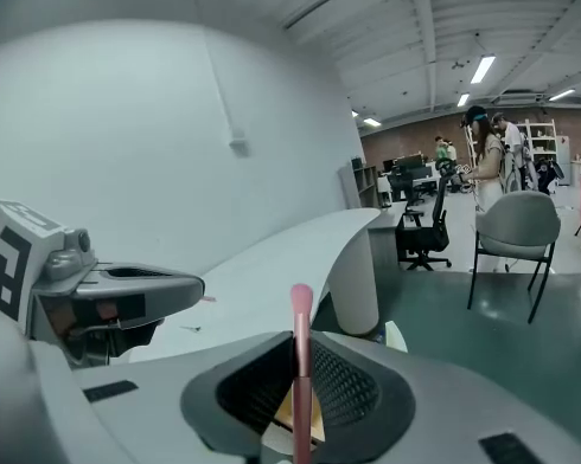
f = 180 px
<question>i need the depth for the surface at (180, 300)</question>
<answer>The depth is 13.8 cm.</answer>
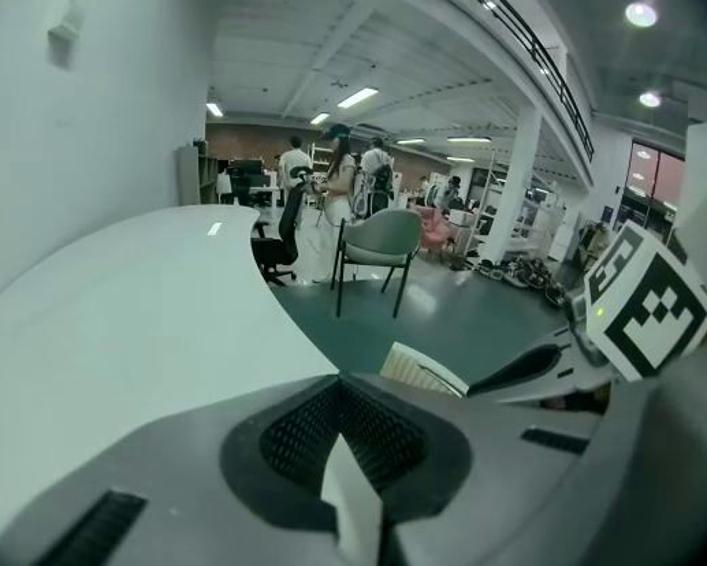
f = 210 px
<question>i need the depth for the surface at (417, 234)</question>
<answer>The depth is 114.5 cm.</answer>
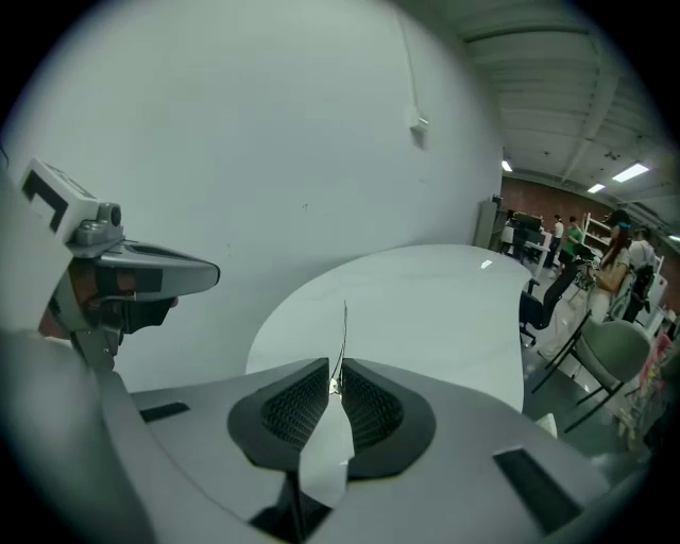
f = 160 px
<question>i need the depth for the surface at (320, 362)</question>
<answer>The depth is 10.1 cm.</answer>
